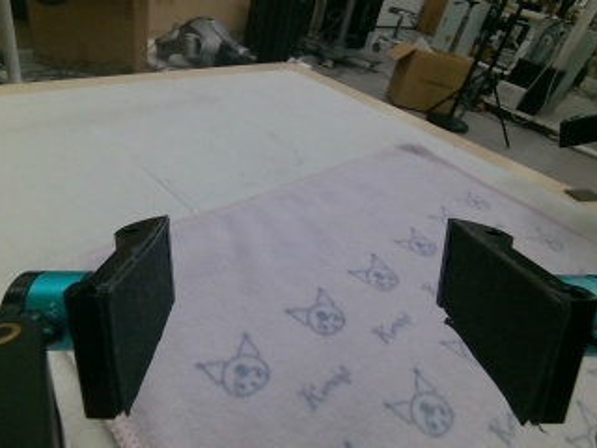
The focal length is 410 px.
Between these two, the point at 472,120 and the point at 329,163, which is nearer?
the point at 329,163

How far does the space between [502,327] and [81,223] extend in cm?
21.1

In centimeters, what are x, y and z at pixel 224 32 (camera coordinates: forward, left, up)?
(235.7, 43.8, 113.6)

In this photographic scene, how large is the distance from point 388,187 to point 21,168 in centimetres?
27.3

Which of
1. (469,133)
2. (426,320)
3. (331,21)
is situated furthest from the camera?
(331,21)

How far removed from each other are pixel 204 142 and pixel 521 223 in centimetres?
27.7

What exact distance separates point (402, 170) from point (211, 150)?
0.18 meters

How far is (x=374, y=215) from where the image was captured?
0.30 m

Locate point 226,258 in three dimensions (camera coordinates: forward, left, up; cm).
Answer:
(22.1, 4.0, -1.9)

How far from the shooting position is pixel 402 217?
1.017ft

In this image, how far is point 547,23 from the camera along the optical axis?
9.883 ft

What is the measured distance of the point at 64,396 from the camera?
139 mm

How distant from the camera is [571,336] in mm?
66

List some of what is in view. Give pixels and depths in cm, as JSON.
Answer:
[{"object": "towel", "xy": [338, 271], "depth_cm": 23.7}]

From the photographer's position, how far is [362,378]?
0.18 m

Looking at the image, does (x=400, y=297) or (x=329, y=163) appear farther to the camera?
(x=329, y=163)

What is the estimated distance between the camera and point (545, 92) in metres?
3.02

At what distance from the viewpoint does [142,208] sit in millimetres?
240
